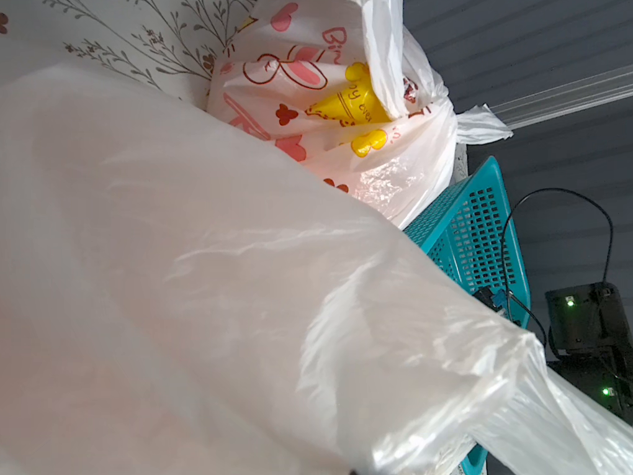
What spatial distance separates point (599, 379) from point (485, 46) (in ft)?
1.50

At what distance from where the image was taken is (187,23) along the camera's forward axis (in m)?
0.36

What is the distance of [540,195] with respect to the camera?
73.1cm

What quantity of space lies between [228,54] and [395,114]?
15.6 cm

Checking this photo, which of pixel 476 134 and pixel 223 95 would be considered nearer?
pixel 223 95

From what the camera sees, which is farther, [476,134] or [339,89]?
[476,134]

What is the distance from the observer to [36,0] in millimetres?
288

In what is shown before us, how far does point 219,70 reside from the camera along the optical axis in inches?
14.06

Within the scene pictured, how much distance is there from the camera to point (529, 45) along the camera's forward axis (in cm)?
59.1

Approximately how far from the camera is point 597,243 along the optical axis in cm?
65.7

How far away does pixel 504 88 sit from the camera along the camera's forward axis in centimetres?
71.5

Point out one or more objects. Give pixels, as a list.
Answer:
- open translucent plastic bag (97,302)

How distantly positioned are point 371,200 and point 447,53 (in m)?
0.41

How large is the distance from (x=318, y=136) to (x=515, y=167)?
592 mm

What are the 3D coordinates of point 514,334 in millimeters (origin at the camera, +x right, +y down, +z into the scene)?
(59, 27, 116)

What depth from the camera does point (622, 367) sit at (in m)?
0.35

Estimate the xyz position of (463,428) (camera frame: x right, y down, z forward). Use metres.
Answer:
(0.037, 0.045, 0.099)

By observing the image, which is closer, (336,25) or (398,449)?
(398,449)
